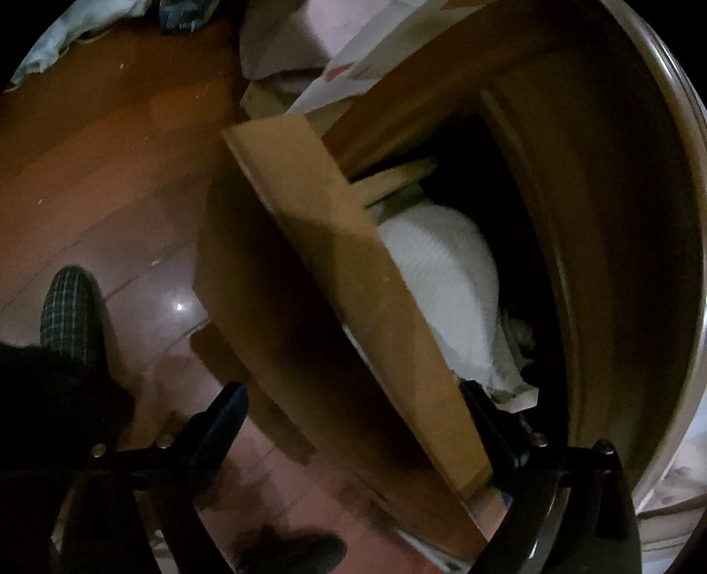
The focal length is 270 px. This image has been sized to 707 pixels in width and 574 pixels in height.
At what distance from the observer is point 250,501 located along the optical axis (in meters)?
0.15

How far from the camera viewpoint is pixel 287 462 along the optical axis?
0.17 metres

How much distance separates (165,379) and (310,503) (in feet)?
0.48

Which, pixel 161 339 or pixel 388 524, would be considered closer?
pixel 161 339

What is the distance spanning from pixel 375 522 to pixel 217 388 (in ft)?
0.66

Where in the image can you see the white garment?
[446,283]

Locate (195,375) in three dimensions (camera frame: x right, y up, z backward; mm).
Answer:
(-94, -43, -142)

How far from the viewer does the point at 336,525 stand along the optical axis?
0.595ft

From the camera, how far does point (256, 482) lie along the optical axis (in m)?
0.15

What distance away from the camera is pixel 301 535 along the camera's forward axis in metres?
0.16

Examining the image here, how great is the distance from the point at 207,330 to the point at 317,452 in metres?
0.12

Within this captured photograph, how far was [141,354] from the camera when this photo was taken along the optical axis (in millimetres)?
127

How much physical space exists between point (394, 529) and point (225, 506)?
0.610 ft

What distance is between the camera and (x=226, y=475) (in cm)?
14.2

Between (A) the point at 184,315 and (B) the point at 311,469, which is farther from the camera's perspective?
(B) the point at 311,469

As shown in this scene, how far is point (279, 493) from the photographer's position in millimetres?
161

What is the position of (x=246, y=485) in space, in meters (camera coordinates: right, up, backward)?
(-0.072, -0.127, -0.149)
